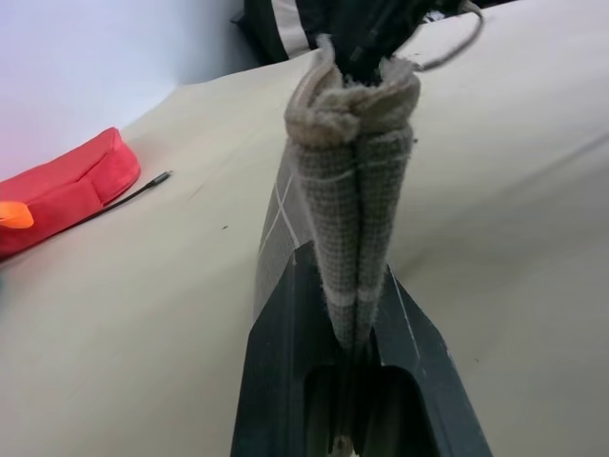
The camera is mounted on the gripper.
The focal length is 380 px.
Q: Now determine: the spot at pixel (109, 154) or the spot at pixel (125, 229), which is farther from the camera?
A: spot at pixel (109, 154)
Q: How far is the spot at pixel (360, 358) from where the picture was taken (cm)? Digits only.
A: 6.2
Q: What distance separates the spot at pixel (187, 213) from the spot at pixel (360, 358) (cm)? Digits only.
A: 32.4
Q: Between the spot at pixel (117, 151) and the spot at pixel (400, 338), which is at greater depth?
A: spot at pixel (117, 151)
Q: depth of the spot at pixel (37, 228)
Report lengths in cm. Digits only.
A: 41.4
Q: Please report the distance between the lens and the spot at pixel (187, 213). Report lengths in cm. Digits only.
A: 36.1
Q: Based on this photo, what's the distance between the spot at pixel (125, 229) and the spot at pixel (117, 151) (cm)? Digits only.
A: 13.8
